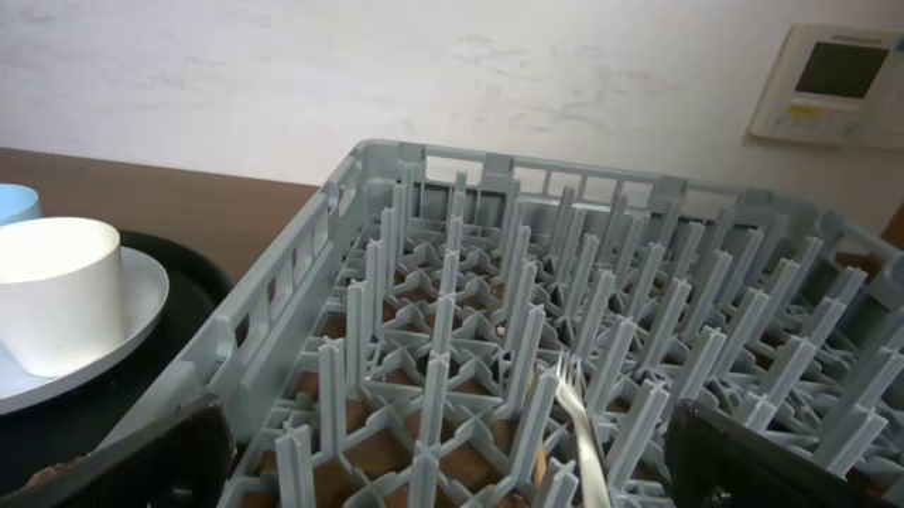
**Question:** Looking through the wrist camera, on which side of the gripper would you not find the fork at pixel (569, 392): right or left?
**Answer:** Left

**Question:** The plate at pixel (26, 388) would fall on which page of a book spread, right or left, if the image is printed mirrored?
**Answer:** Right

